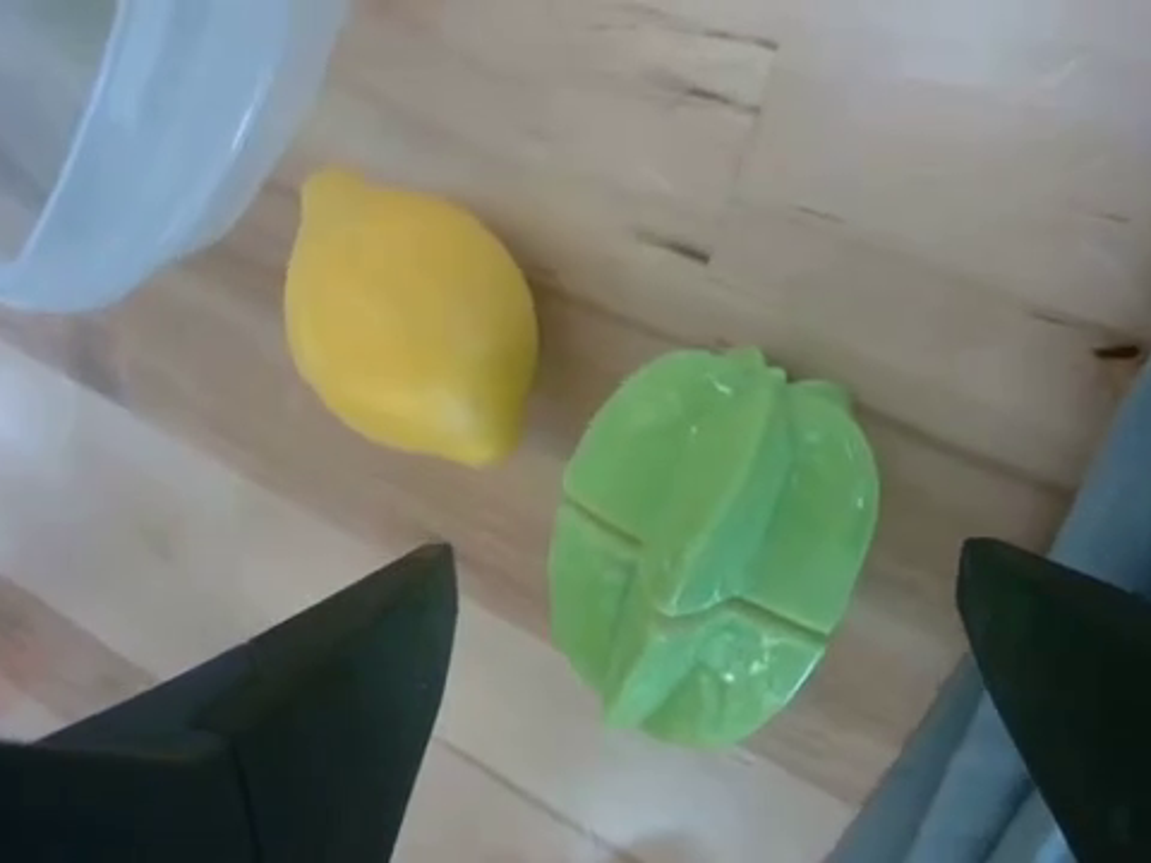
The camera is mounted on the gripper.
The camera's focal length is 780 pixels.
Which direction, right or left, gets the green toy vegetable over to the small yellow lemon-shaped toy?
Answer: Left
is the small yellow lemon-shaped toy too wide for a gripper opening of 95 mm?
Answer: No
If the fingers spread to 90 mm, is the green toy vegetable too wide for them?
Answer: No
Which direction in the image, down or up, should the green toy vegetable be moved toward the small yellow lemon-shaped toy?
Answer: Up
